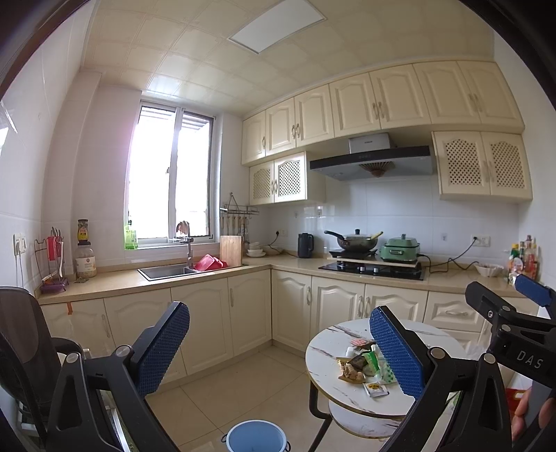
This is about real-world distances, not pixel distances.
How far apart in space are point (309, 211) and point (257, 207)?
0.591 m

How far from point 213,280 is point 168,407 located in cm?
93.0

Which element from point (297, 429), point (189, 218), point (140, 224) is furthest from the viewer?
point (189, 218)

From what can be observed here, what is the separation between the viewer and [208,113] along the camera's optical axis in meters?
1.957

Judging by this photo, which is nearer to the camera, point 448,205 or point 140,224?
point 448,205

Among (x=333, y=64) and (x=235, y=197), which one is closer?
(x=333, y=64)

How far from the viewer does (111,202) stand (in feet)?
4.184

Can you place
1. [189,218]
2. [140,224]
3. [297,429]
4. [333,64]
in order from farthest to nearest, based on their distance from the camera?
[189,218]
[140,224]
[333,64]
[297,429]

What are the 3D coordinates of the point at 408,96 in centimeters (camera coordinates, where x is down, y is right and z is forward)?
(-99.0, 86.4, 100.8)

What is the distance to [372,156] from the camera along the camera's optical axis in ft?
3.990

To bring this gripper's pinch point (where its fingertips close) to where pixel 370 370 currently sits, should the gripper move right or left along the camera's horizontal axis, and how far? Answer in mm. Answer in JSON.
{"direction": "right", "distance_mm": 247}

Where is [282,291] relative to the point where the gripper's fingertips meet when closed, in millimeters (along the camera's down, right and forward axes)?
(349, 24, 1567)

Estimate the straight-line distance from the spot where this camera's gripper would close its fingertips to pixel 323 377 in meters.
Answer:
0.495

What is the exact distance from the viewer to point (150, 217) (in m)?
1.637

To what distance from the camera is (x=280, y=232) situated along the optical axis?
2.437 meters

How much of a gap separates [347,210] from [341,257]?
620mm

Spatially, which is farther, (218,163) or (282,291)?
(218,163)

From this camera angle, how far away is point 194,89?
1492mm

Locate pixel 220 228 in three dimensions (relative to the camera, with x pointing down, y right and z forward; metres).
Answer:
(-0.143, -0.579, 2.065)

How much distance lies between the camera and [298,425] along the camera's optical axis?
0.886m

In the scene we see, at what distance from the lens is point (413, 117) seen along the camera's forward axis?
1023mm

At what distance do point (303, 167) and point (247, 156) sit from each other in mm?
685

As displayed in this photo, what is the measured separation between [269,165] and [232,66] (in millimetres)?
1073

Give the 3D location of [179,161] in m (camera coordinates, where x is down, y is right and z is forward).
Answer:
(-0.794, -0.970, 1.832)

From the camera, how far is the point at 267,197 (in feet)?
6.999

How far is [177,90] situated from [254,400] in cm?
255.6

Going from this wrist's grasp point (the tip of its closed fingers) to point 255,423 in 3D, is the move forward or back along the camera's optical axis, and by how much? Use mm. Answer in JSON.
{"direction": "forward", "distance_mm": 570}
